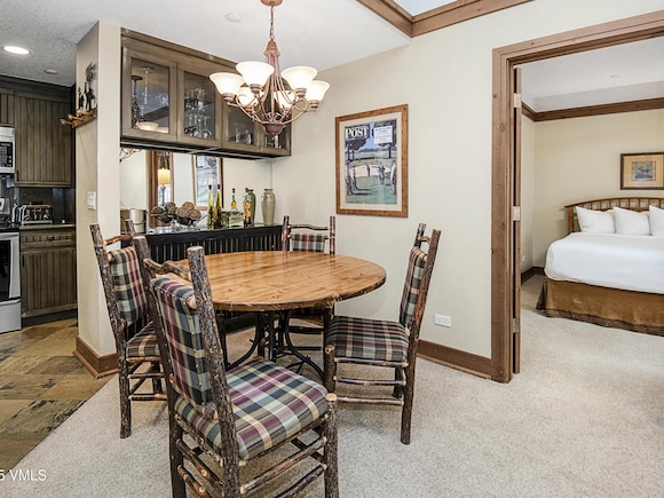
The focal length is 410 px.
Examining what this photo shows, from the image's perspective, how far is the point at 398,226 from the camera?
3394 mm

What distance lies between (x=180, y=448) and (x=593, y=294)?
4154 mm

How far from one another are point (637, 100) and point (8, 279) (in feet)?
26.3

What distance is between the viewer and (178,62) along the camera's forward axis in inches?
127

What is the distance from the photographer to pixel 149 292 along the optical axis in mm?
1344

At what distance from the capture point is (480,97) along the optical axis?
9.28 feet

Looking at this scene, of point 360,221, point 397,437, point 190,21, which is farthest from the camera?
point 360,221

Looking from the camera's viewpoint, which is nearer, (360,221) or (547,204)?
(360,221)

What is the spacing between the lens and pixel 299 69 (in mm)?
2225

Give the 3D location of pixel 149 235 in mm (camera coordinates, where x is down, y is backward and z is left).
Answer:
(-106, -3134, 1415)

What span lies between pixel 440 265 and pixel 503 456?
145 cm

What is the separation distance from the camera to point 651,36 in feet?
7.36

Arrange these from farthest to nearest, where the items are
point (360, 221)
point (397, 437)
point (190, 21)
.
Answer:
point (360, 221)
point (190, 21)
point (397, 437)

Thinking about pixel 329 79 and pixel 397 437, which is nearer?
pixel 397 437

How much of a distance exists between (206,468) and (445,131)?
2659 millimetres

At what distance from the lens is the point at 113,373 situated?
2.88 m

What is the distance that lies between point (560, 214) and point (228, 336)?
222 inches

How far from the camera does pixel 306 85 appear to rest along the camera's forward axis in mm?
2288

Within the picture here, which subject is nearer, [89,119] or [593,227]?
[89,119]

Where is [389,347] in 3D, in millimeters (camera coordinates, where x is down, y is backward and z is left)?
(493, -2038, -289)

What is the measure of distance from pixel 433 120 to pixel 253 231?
195 cm

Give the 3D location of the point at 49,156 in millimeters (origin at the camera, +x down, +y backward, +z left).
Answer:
(-964, -4201, 2936)

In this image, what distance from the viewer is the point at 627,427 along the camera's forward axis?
2.23m
